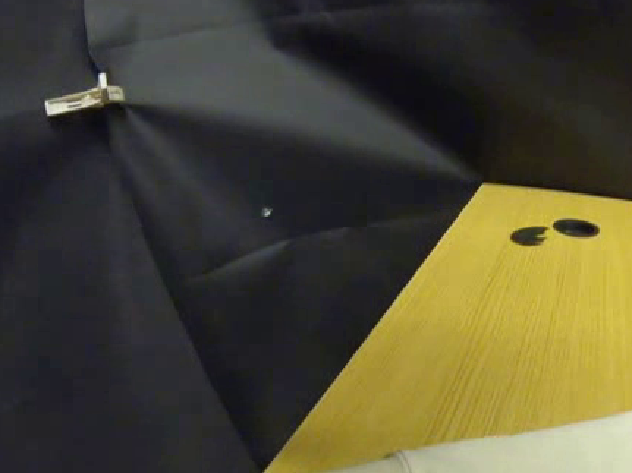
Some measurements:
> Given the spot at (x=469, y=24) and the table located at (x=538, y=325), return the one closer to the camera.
the table located at (x=538, y=325)
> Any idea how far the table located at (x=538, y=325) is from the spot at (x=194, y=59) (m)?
approximately 0.519 m
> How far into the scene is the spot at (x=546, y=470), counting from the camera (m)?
approximately 0.188 m
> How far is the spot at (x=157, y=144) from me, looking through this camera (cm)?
approximately 55.4 cm
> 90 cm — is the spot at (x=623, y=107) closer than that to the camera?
yes
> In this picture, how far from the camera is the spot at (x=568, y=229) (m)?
approximately 0.470 m
